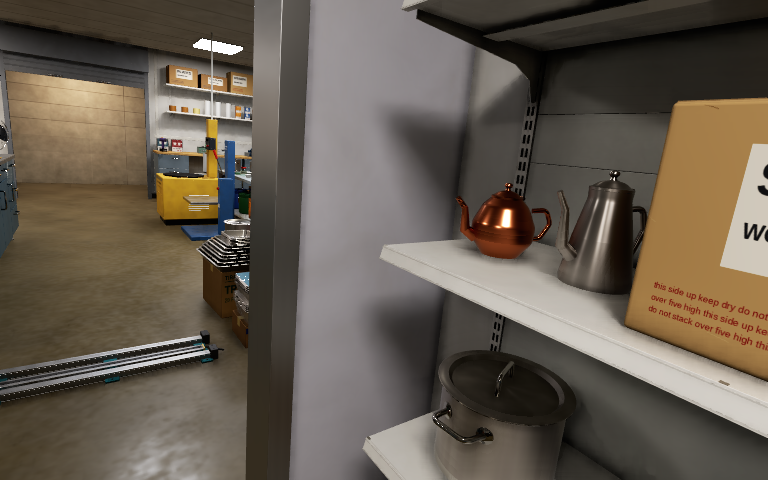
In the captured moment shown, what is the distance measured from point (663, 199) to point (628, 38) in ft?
1.689

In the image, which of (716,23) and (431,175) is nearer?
(716,23)

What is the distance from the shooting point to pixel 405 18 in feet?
3.295

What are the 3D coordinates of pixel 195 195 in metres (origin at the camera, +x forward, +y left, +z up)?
(5.494, 2.487, 0.587)

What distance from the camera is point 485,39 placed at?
839mm

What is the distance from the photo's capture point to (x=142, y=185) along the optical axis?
8904 millimetres

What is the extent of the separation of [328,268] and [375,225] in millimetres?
168

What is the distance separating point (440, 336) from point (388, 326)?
22.1 cm

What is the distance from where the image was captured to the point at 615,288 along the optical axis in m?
0.621

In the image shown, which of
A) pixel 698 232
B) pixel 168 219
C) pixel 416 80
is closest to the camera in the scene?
pixel 698 232

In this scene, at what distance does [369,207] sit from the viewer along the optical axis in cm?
106.8

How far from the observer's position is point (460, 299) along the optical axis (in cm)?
124.8

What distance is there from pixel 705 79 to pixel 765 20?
0.102 meters

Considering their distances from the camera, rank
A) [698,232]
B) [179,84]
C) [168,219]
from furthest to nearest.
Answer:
[179,84] → [168,219] → [698,232]

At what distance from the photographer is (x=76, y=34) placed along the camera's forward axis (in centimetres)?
631.1

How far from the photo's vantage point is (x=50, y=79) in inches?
305.40

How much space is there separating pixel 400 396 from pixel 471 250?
0.667 meters

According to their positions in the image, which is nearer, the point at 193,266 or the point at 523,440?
the point at 523,440

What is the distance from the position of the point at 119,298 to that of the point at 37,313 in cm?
46.3

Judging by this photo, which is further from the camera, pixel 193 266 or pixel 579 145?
pixel 193 266

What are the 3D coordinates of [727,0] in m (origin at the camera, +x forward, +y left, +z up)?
(0.585, -0.483, 0.337)

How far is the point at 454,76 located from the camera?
1131 millimetres

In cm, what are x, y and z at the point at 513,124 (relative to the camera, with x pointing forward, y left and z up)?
(106.1, -33.0, 29.4)
